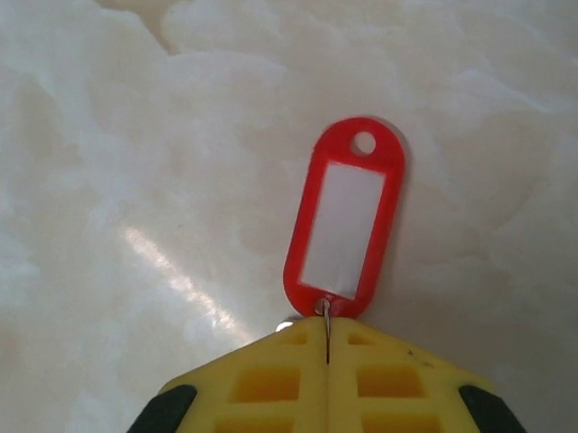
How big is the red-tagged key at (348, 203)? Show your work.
Actual size ≈ 4.4 cm
Edges: (325, 298), (369, 119)
Size in the image = √((369 − 325)² + (298 − 119)²) = 184 px
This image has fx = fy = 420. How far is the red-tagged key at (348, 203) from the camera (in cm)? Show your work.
Depth = focal length × actual size ÷ size in the image = 420 × 4.4 ÷ 184 = 10.0 cm
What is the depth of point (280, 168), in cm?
10.4
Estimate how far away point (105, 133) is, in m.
0.12
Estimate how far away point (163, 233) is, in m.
0.11
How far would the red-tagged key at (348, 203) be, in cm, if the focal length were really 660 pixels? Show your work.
Depth = focal length × actual size ÷ size in the image = 660 × 4.4 ÷ 184 = 15.8 cm
